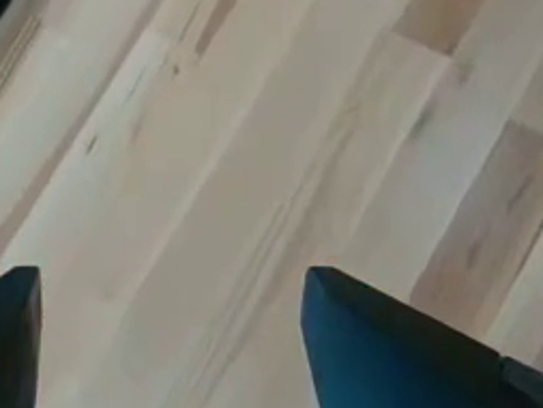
**Tell me if pixel (119, 5) is nearer to the camera than 30cm.**
No.

**What's the depth of pixel (533, 265) in this frame in cm? No need to be exact. Answer in a sentence.**
The estimated depth of pixel (533, 265) from the camera is 43cm.

**Looking at this photo, what's the depth of pixel (511, 1) in cm? No need to be exact. Answer in a sentence.**
Pixel (511, 1) lies at roughly 46cm from the camera.

**Let me check the distance from pixel (202, 252) to pixel (533, 265). Answer in cm. No need to be exact. Answer in a sentence.**
The actual distance between pixel (202, 252) and pixel (533, 265) is close to 19cm.

**Please determine how far apart pixel (119, 5) and pixel (511, 1) are. Answer in cm. No need to be exact. Answer in a sentence.**
The segment joining pixel (119, 5) and pixel (511, 1) has a length of 25cm.

**Work out how far pixel (361, 46) is from the camera's viewpoint. Answer in cm. No need to be exact. Answer in a sentence.**
Along the camera's viewing axis, pixel (361, 46) is 46cm out.

**Length of the straight line joining pixel (361, 46) and pixel (97, 125) in cm? No need to be exact. Answer in a sentence.**
Between pixel (361, 46) and pixel (97, 125), the distance is 18cm.

